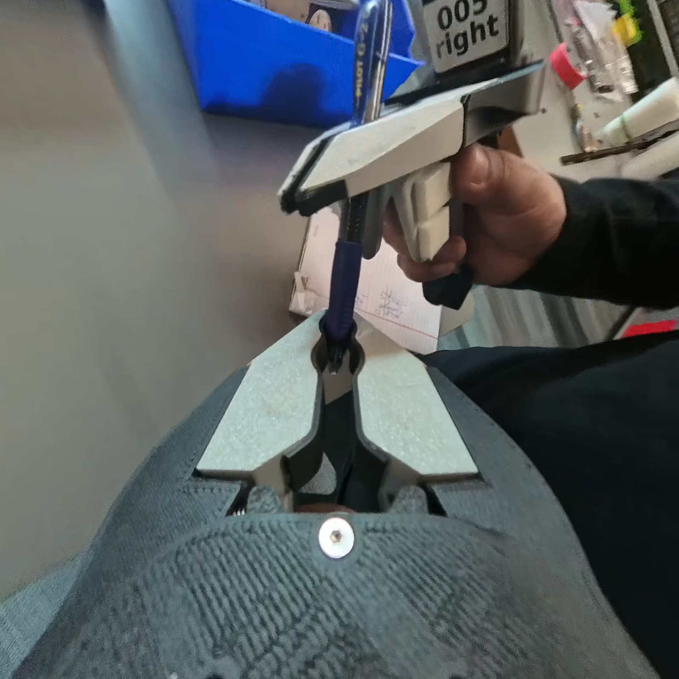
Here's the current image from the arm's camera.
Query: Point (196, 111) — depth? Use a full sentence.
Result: Point (196, 111) sits 270 millimeters from the camera.
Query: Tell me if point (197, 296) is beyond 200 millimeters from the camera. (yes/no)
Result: Yes
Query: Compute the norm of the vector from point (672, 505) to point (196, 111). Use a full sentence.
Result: Taking depth into account, point (672, 505) and point (196, 111) are 443 millimeters apart.
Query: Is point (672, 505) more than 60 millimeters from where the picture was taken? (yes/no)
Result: Yes
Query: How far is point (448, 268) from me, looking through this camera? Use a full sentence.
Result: In this image, the depth of point (448, 268) is roughly 179 millimeters.
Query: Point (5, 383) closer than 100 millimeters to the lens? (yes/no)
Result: No
